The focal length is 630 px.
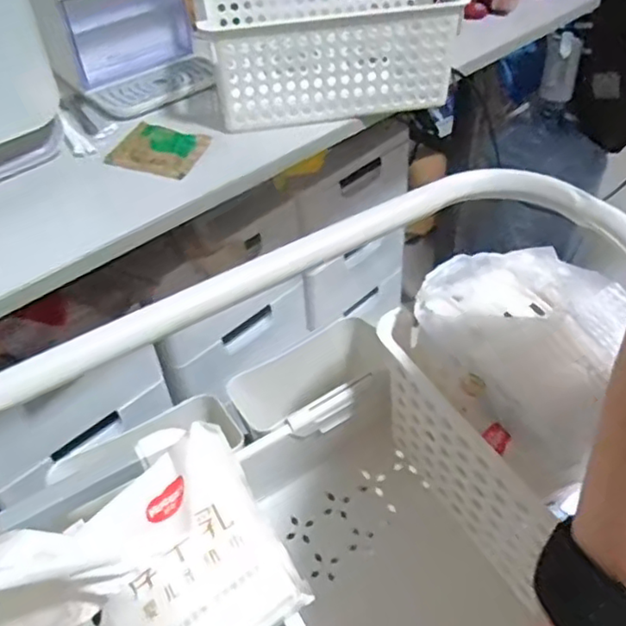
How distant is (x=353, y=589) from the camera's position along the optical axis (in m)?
0.40

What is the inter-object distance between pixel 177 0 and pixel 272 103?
21.5 cm

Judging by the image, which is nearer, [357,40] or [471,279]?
[471,279]

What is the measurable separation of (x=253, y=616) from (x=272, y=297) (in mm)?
839

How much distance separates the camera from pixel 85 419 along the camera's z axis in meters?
0.91

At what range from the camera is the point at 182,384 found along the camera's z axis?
0.98 meters

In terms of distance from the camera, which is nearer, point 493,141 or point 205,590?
point 205,590

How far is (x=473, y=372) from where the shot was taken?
13.32 inches

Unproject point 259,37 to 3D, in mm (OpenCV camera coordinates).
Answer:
(-51, -265, 594)

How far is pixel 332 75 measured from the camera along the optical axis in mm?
648

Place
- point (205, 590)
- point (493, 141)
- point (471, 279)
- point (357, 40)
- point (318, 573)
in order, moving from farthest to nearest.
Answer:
point (493, 141)
point (357, 40)
point (318, 573)
point (471, 279)
point (205, 590)

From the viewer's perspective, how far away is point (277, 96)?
651 millimetres

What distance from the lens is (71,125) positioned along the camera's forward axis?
68.5cm

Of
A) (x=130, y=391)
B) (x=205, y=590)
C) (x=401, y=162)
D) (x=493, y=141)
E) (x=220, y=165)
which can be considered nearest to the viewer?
(x=205, y=590)

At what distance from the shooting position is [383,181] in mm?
1102

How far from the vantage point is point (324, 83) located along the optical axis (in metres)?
0.65

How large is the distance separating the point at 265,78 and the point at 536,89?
0.78m

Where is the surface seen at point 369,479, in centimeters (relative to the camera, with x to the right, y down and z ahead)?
(4.0, 11.6, 44.3)

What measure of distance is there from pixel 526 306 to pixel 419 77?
40.1 centimetres

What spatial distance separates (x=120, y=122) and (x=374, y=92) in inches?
11.02

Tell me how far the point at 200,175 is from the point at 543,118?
83.3 cm

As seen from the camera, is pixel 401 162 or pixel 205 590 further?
pixel 401 162

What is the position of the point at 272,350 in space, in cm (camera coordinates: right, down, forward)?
(-6.9, 6.5, 109.3)
